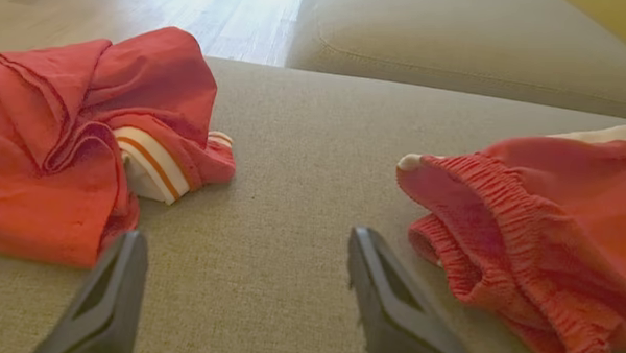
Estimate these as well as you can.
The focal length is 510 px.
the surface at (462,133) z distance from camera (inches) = 17.0
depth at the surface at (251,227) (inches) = 11.6
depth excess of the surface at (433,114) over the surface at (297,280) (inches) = 7.5
